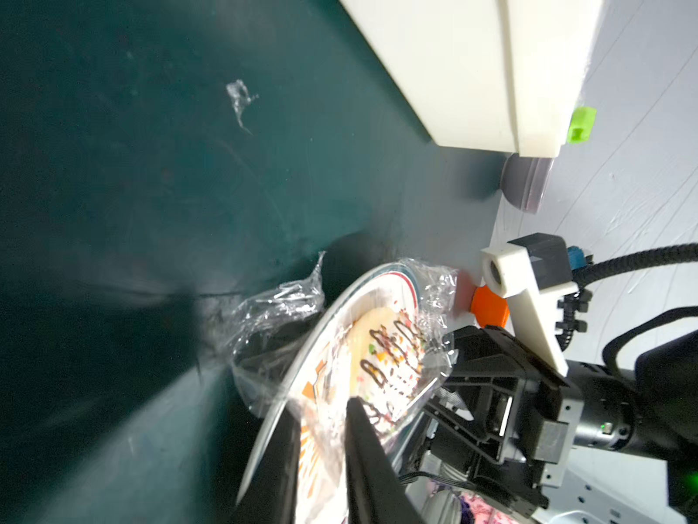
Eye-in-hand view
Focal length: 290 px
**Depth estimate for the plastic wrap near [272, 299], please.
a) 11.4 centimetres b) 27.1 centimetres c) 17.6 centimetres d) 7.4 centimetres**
a)

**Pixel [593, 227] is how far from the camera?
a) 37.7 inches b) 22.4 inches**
b)

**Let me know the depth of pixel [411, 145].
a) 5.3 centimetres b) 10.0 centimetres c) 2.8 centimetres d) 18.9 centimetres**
d)

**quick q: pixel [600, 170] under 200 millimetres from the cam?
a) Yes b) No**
b)

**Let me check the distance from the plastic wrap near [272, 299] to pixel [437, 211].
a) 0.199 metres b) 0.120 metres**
a)

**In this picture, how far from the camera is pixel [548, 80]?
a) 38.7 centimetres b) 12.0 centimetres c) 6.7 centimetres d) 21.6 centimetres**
b)

